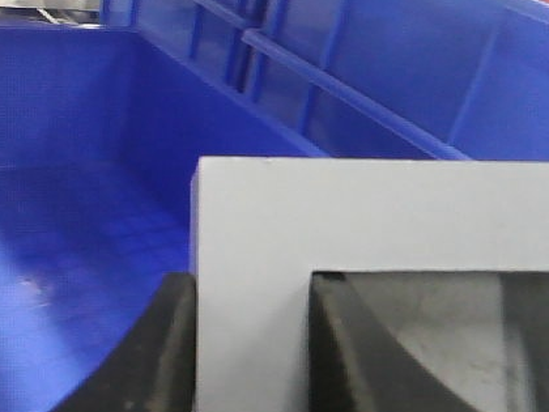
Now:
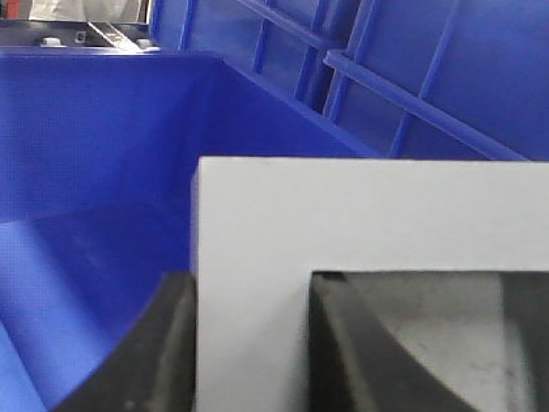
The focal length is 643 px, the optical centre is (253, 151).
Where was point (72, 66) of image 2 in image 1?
out of view
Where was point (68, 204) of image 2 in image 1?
[1, 164]
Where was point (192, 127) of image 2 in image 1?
[117, 97]
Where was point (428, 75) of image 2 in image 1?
[328, 49]
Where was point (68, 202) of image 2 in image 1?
[1, 162]
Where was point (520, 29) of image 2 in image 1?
[398, 6]
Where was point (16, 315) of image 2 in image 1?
out of view
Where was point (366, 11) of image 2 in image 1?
out of view
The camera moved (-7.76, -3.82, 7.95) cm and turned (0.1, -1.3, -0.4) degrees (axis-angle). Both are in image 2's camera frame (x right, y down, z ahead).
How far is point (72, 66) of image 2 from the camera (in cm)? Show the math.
In image 1: out of view, so can't triangulate
Estimated depth ≈ 56.5 cm
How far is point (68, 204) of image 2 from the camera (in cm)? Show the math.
In image 1: (1, 164)
Lens distortion: small
Corrected for the turn = (1, 164) rotated by (-0.1, 1.3, 0.4) degrees = (18, 163)
Shift in x = 18 − 68 = -50 px
Pixels from centre = 18 − 253 = -235 px
Depth = (focal length × move right − pixels from centre × move ahead) / shift = (643 × (-7.76) − (-235) × 7.95) / (-50) = (-4989.68 − (-1868.25)) / (-50) = -3121.43 / (-50) = 62.4 cm
